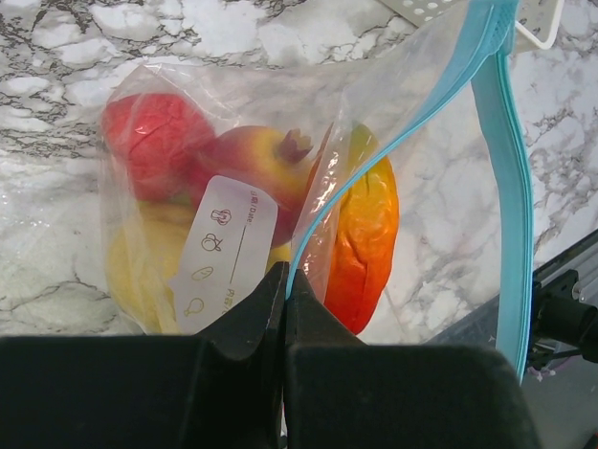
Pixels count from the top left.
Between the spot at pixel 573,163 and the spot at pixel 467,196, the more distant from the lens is the spot at pixel 573,163.
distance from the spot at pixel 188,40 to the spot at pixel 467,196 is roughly 35 cm
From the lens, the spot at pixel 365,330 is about 39 cm away.
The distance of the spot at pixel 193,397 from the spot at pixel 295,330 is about 5 cm.
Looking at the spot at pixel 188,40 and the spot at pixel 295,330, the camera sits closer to the spot at pixel 295,330.
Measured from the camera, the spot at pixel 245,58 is 29 cm away.
